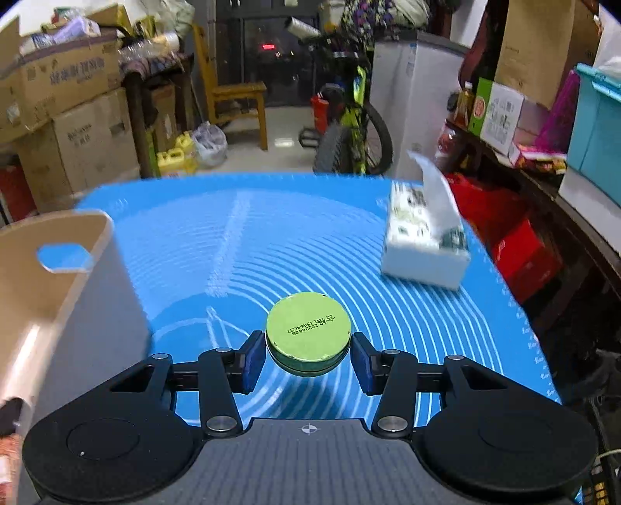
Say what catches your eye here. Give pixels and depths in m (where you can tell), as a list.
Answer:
- beige bin [47, 311]
- bicycle [353, 128]
- blue mat [233, 241]: 0.336 m
- round green tin [309, 328]: 0.126 m
- tissue pack [423, 249]: 0.264 m

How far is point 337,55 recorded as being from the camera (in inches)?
22.89

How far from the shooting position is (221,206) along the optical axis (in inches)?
15.57

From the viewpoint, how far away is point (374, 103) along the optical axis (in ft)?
4.755

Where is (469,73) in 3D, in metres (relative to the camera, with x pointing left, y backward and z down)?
(-0.615, -0.794, -0.769)

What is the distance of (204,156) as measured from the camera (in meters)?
1.465

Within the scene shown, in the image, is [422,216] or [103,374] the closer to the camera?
[103,374]

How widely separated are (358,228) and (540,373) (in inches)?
10.90

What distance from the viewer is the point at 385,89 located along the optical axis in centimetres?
128.1

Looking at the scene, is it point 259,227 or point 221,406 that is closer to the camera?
point 221,406

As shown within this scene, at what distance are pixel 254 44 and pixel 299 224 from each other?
2.875m

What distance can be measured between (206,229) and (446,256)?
282 mm

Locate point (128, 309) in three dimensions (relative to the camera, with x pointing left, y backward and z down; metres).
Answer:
(0.136, -0.187, 0.027)

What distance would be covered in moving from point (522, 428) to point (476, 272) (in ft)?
1.015

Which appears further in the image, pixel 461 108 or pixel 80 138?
pixel 461 108

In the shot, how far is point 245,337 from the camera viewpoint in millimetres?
241

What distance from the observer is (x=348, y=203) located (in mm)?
408

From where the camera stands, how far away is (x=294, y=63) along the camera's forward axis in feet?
7.794
